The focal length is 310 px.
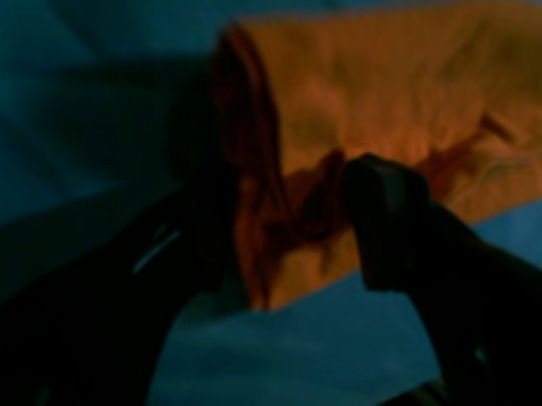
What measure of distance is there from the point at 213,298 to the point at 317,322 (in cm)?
5.5

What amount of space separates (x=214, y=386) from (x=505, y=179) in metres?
0.194

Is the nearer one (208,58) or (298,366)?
(208,58)

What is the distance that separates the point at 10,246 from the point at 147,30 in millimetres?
88

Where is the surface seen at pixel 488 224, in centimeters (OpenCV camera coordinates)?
(13.5, 1.4, 17.6)

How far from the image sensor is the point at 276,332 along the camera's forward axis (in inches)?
5.85

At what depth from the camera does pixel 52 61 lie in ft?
0.353

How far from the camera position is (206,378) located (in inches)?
5.58

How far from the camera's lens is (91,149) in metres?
0.116

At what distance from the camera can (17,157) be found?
0.109 metres

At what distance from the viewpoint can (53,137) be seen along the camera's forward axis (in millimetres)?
111

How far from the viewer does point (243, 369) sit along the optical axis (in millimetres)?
147

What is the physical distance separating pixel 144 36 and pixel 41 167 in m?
0.057

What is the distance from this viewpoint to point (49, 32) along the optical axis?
0.106 meters

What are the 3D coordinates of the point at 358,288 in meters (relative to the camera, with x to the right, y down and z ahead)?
(0.047, 0.046, 0.158)

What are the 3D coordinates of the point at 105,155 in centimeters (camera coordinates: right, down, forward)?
(-5.8, -1.7, 11.7)

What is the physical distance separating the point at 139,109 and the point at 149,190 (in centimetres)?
3.0

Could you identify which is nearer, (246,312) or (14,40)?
(14,40)

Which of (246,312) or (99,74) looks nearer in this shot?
(99,74)

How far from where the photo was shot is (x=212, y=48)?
0.398 feet

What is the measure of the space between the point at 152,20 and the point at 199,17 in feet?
0.055
